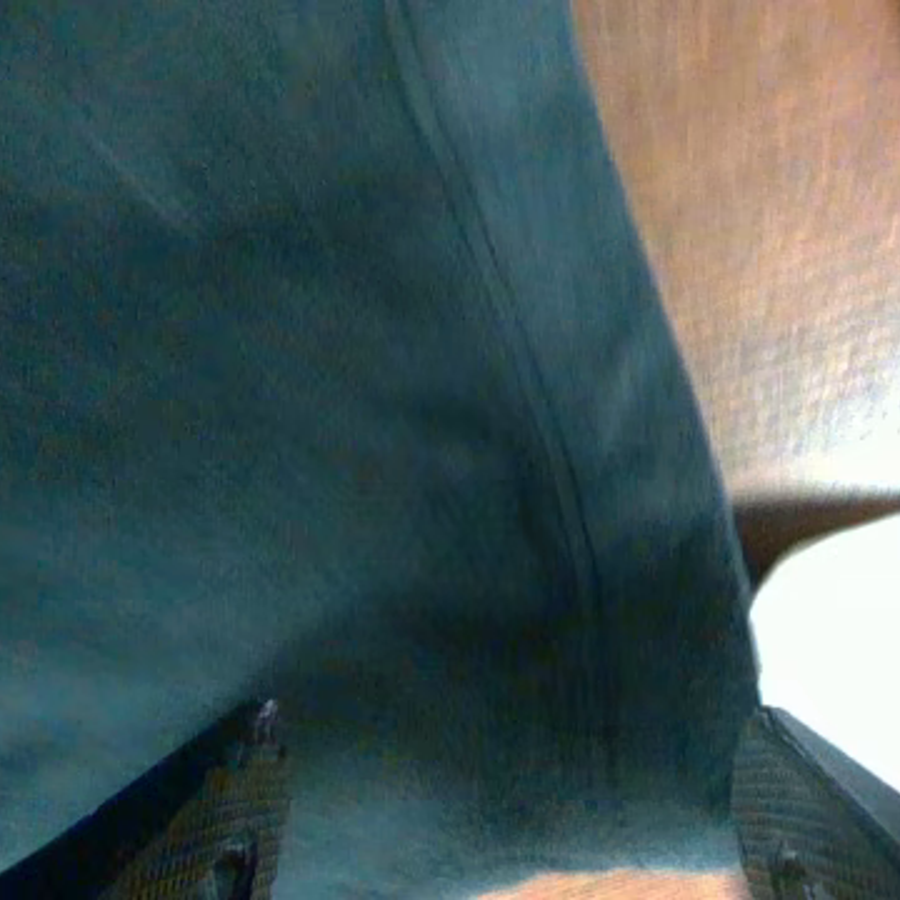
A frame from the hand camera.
The arm's lateral step to align the jaws with the cloth at 208,423 is 4.9 centimetres left.
Judging by the wrist camera, the tool tip reaches alignment with the cloth at 208,423 by moving up.
